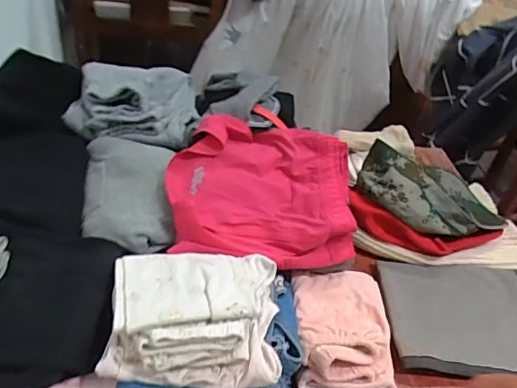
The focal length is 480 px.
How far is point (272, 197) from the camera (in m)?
0.625
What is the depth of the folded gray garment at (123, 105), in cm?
76.9
